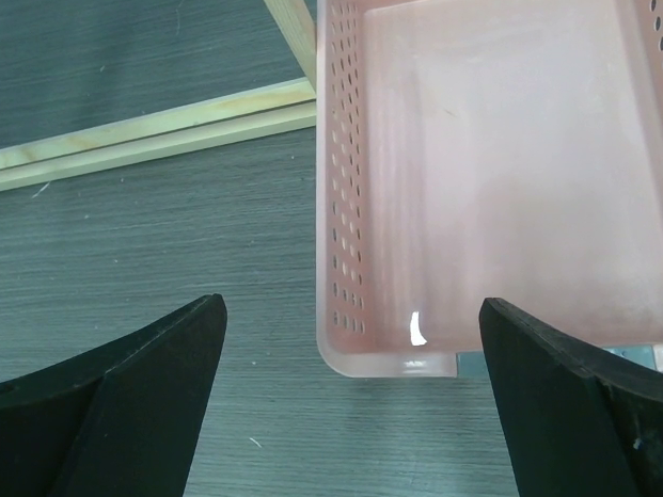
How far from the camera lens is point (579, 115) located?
29.5 centimetres

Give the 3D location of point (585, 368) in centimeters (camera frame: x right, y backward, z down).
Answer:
(4.8, -8.4, 2.3)

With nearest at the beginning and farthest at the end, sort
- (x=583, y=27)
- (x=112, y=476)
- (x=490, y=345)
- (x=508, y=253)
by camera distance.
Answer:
(x=112, y=476), (x=490, y=345), (x=508, y=253), (x=583, y=27)

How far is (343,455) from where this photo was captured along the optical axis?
0.285 metres

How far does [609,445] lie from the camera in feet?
0.231

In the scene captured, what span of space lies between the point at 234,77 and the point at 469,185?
0.219 m

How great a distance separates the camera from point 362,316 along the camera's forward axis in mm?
282

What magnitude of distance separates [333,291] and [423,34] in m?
0.224

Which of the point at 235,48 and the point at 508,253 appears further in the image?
the point at 235,48

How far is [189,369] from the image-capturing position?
0.400ft

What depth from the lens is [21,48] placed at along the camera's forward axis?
19.02 inches

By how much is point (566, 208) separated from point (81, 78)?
0.437m

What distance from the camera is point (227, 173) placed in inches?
14.45

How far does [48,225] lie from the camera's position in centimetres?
40.7

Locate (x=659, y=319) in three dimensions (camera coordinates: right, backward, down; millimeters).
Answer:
(187, -250, 41)

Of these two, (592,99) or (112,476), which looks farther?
(592,99)

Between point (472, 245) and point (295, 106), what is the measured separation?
15.9 centimetres

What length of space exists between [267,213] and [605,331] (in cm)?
23.7

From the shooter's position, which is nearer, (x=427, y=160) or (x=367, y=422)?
(x=367, y=422)

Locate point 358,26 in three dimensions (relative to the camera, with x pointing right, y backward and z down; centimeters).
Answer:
(2.0, -34.6, -16.7)

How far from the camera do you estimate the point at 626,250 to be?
265 millimetres

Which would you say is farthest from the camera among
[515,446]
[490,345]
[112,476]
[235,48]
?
[235,48]

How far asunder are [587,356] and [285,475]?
0.249 meters
